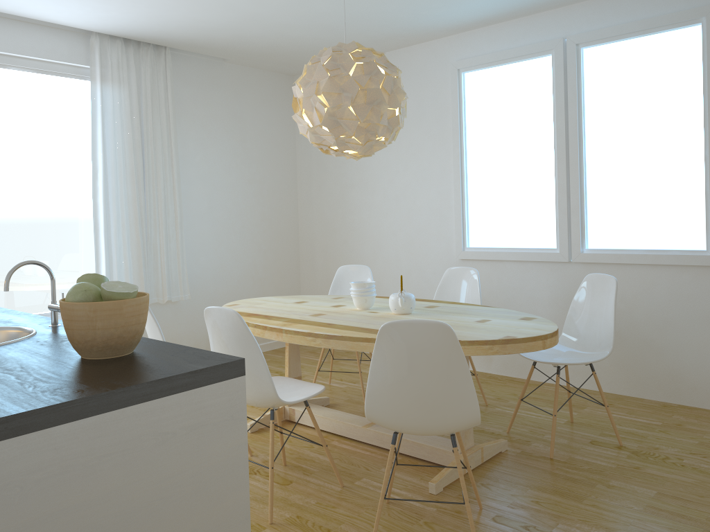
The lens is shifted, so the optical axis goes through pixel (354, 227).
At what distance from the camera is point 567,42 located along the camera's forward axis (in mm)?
4274

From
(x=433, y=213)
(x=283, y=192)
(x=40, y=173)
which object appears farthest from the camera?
(x=283, y=192)

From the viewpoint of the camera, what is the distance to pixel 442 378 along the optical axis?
2.18 meters

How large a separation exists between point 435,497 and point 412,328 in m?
1.05

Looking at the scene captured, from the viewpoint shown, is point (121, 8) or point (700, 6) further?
point (121, 8)

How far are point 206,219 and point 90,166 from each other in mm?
1067

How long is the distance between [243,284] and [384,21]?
2.67 m

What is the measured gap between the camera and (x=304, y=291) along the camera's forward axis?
6.20m

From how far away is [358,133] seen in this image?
318 centimetres

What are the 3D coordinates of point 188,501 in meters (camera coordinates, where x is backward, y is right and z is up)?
(-1.30, -0.35, -0.58)

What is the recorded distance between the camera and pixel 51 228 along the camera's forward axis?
4503 mm

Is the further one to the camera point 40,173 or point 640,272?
point 40,173

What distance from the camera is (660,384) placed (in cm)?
399

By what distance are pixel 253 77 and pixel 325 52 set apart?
2.74m

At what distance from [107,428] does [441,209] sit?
4111 millimetres

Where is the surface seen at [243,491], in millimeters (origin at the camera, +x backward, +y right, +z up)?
(-1411, -256, -608)

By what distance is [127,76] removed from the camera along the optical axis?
15.7ft

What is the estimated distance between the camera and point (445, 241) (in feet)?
16.6

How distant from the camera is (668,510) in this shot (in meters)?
2.56

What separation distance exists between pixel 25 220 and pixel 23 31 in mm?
1325

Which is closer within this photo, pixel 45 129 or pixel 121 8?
pixel 121 8

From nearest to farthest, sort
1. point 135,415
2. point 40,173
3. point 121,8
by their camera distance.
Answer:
point 135,415 → point 121,8 → point 40,173

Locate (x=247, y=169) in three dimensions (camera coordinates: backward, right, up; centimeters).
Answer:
(-574, -101, 54)
